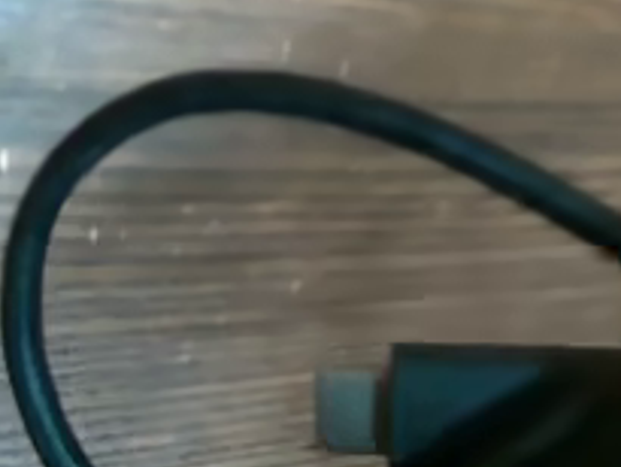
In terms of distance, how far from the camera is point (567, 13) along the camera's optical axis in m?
0.209

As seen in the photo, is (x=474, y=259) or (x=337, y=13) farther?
(x=474, y=259)

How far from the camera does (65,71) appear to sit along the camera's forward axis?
0.161 metres

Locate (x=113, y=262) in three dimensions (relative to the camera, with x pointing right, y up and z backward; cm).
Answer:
(-3.4, -0.5, -17.2)

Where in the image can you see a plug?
[404, 407]

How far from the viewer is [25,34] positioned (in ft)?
0.514

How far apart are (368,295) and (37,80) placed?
78 mm

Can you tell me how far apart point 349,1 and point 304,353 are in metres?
0.068

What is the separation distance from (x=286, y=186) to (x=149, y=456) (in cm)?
5.6

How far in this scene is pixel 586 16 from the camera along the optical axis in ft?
0.693

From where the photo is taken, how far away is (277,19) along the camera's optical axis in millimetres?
177

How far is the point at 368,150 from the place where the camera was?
0.192 m

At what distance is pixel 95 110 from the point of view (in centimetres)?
16.4

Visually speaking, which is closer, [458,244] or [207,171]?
[207,171]

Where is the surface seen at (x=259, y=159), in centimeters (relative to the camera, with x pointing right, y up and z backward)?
(-0.9, 1.4, -18.1)

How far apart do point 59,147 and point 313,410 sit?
0.074 metres

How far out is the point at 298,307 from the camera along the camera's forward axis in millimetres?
192
